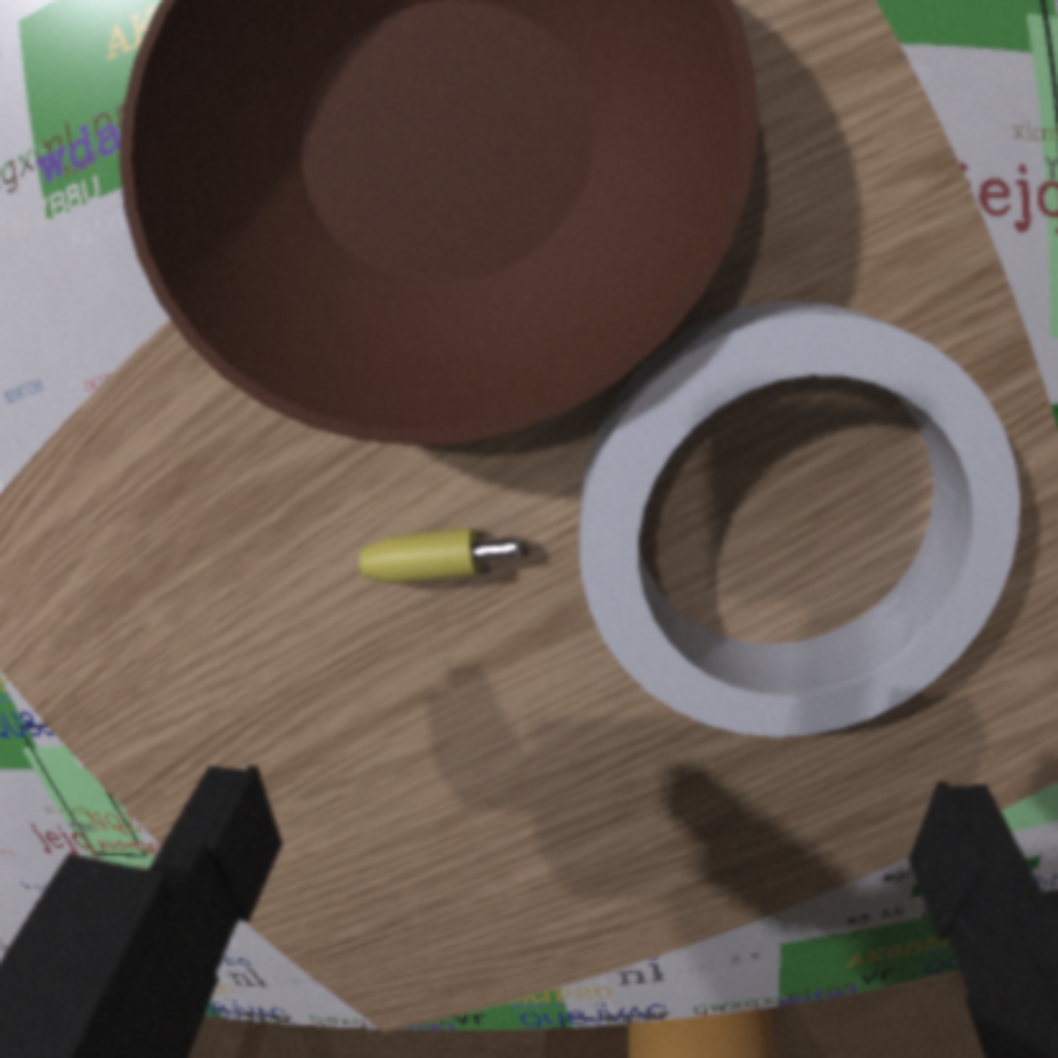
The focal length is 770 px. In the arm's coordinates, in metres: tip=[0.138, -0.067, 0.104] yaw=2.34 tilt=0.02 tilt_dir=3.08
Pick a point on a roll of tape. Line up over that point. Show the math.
Roll of tape: pixel (867, 644)
Going straight down, the gripper lands at: (597, 612)
Error right in the picture: about 0.068 m
Error up in the picture: about -0.014 m
Picture right, in the arm's axes = (cos(yaw), sin(yaw)) = (cos(2.34), sin(2.34)) = (-0.696, 0.718)
Picture up, in the arm's axes = (-sin(yaw), cos(yaw)) = (-0.718, -0.696)
Move = error right * picture right + error up * picture up = 0.068 * (-0.696, 0.718) + (-0.014) * (-0.718, -0.696) = (-0.037, 0.059) m
New position = tip + move = (0.138, -0.067) + (-0.037, 0.059) = (0.101, -0.008) m
Distance to move = sqrt((-0.037)^2 + 0.059^2) = 0.070 m
Lined up before moving (within 0.02 m)? 0.070 >= 0.02, so no
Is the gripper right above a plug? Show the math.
Plug: pixel (434, 554)
Going straight down, the gripper lands at: (597, 612)
Error right in the picture: about -0.038 m
Error up in the picture: about 0.007 m
Picture right, in the arm's axes = (cos(yaw), sin(yaw)) = (cos(2.34), sin(2.34)) = (-0.696, 0.718)
Picture up, in the arm's axes = (-sin(yaw), cos(yaw)) = (-0.718, -0.696)
Move = error right * picture right + error up * picture up = -0.038 * (-0.696, 0.718) + 0.007 * (-0.718, -0.696) = (0.021, -0.032) m
New position = tip + move = (0.138, -0.067) + (0.021, -0.032) = (0.159, -0.099) m
Distance to move = sqrt(0.021^2 + (-0.032)^2) = 0.038 m
Lined up (within 0.02 m)? 0.038 >= 0.02, so no
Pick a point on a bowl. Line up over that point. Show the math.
Bowl: pixel (436, 152)
Going straight down, the gripper lands at: (597, 612)
Error right in the picture: about -0.036 m
Error up in the picture: about 0.097 m
Picture right, in the arm's axes = (cos(yaw), sin(yaw)) = (cos(2.34), sin(2.34)) = (-0.696, 0.718)
Picture up, in the arm's axes = (-sin(yaw), cos(yaw)) = (-0.718, -0.696)
Move = error right * picture right + error up * picture up = -0.036 * (-0.696, 0.718) + 0.097 * (-0.718, -0.696) = (-0.045, -0.093) m
New position = tip + move = (0.138, -0.067) + (-0.045, -0.093) = (0.093, -0.160) m
Distance to move = sqrt((-0.045)^2 + (-0.093)^2) = 0.103 m
Lined up before moving (within 0.02 m)? 0.103 >= 0.02, so no
